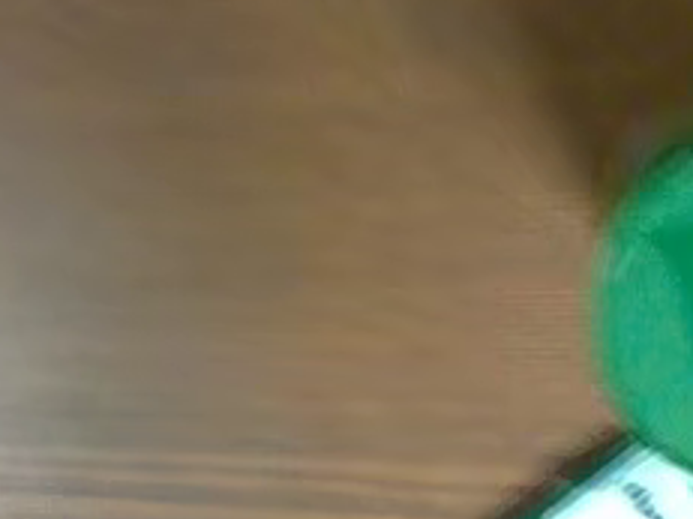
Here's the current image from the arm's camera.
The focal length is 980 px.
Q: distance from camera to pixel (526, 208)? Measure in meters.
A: 0.242 meters.
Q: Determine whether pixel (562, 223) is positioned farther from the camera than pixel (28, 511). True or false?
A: False.
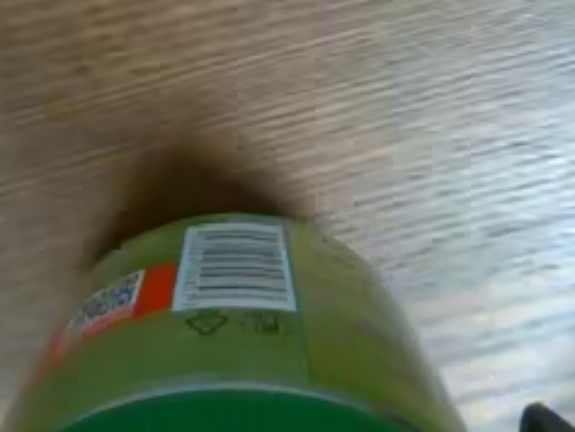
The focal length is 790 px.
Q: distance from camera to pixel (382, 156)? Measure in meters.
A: 0.145 meters.
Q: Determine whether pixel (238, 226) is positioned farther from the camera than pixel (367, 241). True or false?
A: False.
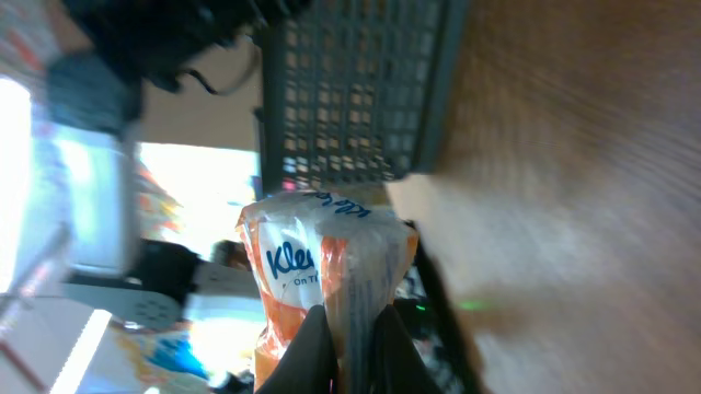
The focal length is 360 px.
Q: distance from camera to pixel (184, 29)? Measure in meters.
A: 0.300 meters.
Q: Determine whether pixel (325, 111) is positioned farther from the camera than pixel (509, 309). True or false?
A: True.
